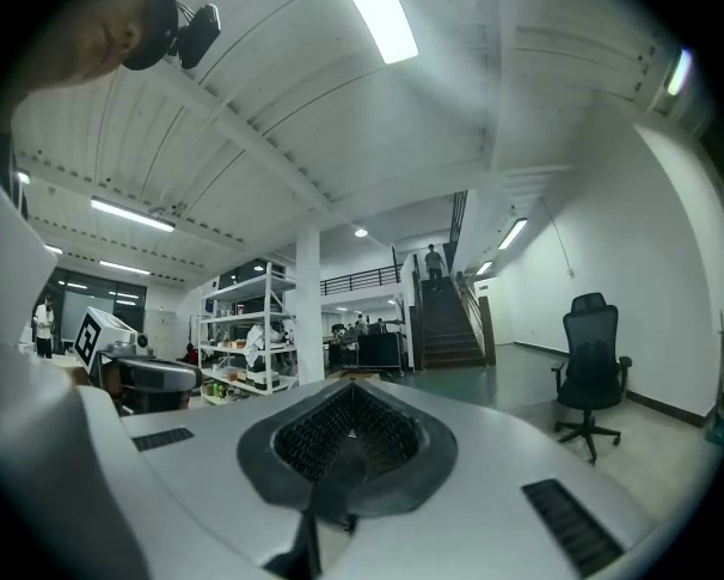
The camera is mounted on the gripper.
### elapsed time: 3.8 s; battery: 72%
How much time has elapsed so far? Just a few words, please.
3.8 seconds

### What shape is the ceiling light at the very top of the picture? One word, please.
Rectangular

### Along the viewing direction, how far away is the staircase at <448, 329>?
Around 4.24 m.

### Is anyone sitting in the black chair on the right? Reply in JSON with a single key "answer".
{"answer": "no"}

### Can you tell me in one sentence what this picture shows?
It's a fisheye view from a gripper inside a white-walled workspace, with storage shelves, a staircase with a person on it, and a black office chair.

### Checking: how far is the point at <480, 191> from my camera right now?
Around 2.02 m.

